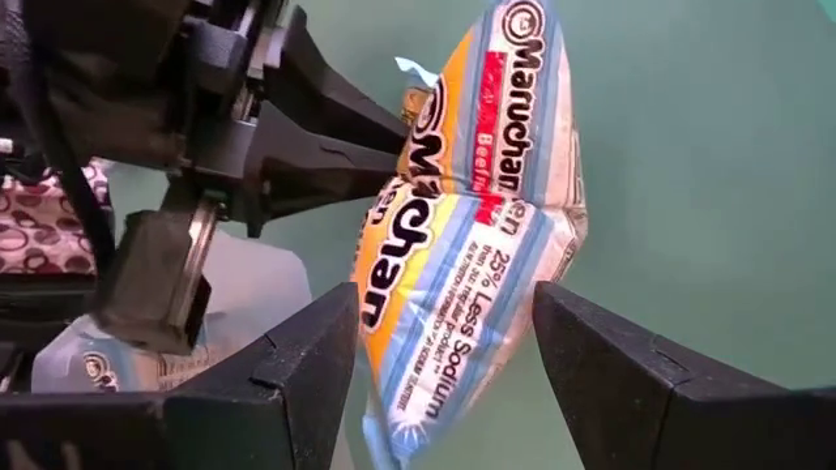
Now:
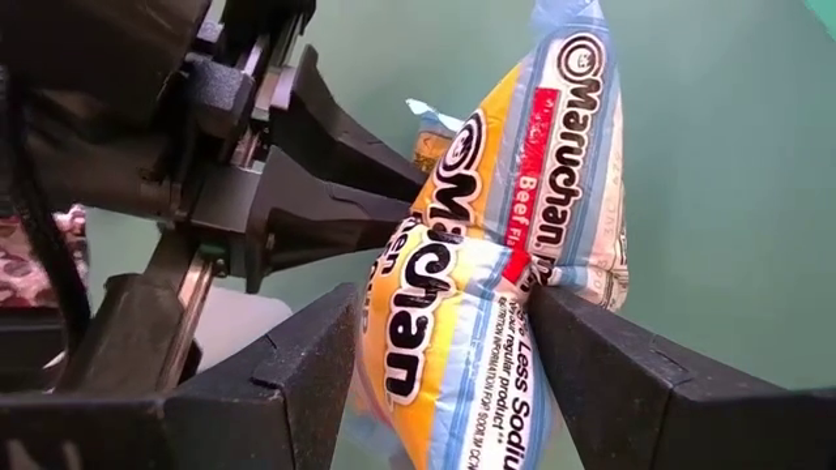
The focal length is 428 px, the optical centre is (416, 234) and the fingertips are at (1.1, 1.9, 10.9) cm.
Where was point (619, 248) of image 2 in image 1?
[573, 189]
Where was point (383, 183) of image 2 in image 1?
[369, 136]
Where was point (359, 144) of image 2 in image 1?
[347, 100]
